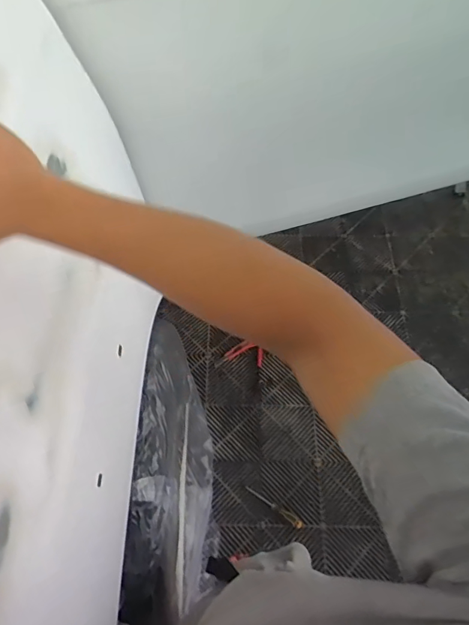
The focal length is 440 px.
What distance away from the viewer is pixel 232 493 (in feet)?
5.01

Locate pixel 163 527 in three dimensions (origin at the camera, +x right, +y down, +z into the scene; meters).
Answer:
(-0.129, 0.389, 0.789)

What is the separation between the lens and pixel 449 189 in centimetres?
219.5

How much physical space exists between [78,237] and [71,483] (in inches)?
10.51

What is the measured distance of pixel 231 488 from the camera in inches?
60.33

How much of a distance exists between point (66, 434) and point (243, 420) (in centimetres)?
122.3

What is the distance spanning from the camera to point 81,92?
1.957 feet

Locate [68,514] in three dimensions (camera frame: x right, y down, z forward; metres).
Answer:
(-0.168, 0.204, 0.440)

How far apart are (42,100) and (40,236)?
28.4 centimetres

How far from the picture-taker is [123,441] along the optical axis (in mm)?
570

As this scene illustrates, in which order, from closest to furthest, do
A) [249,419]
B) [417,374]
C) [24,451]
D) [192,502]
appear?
[417,374] < [24,451] < [192,502] < [249,419]

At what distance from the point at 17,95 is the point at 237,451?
1356 mm

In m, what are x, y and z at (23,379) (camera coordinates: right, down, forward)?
(-0.203, 0.064, 0.418)

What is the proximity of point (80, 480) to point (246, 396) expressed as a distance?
1210mm

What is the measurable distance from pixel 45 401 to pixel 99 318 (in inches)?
5.16

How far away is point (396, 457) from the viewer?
26.0 cm

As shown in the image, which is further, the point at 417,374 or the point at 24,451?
the point at 24,451

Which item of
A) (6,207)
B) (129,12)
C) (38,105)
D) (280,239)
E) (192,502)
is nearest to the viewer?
(6,207)

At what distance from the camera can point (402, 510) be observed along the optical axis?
255mm

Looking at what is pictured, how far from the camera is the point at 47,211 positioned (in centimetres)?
32.1

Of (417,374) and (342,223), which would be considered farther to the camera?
(342,223)

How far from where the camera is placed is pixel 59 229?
1.081ft

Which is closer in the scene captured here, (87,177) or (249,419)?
(87,177)
